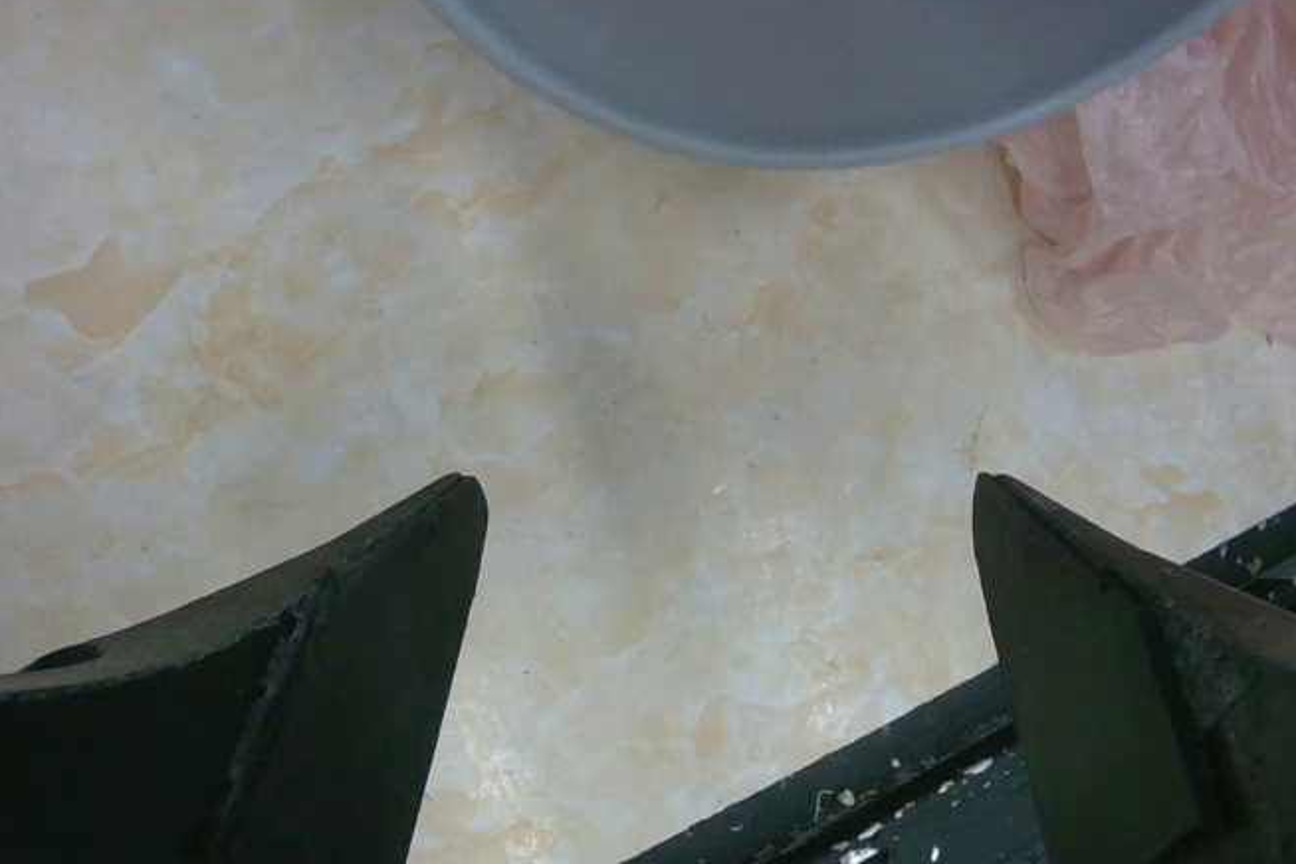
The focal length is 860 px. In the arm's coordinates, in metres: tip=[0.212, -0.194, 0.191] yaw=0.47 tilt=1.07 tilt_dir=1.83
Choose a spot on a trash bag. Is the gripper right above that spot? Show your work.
Trash bag: pixel (1209, 185)
Spot straight below the gripper: (555, 515)
Error right in the image ≈ 0.238 m
Error up in the image ≈ 0.128 m
Image right, in the arm's axes = (cos(yaw), sin(yaw)) = (cos(0.47), sin(0.47)) = (0.892, 0.453)
Image up, in the arm's axes = (-sin(yaw), cos(yaw)) = (-0.453, 0.892)
Move = error right × image right + error up × image up = 0.238 × (0.892, 0.453) + 0.128 × (-0.453, 0.892) = (0.154, 0.222) m
New position = tip + move = (0.212, -0.194) + (0.154, 0.222) = (0.366, 0.028) m
Length of the move = √(0.154² + 0.222²) = 0.270 m
Lined up (within 0.02 m)? 0.270 ≥ 0.02, so no
